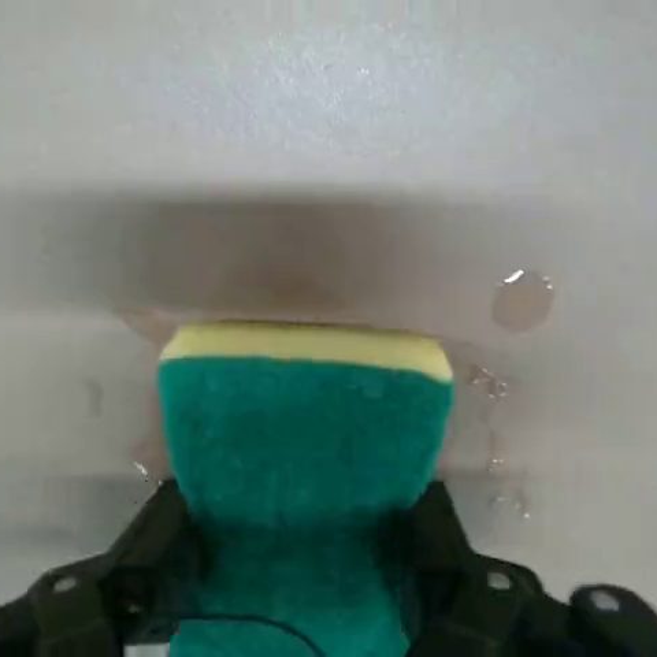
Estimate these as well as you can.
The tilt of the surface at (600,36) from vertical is 90 deg.
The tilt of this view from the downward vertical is 17 deg.
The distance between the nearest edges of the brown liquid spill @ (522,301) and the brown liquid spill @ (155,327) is 0.087 m.
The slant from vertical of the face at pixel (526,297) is 90 deg.
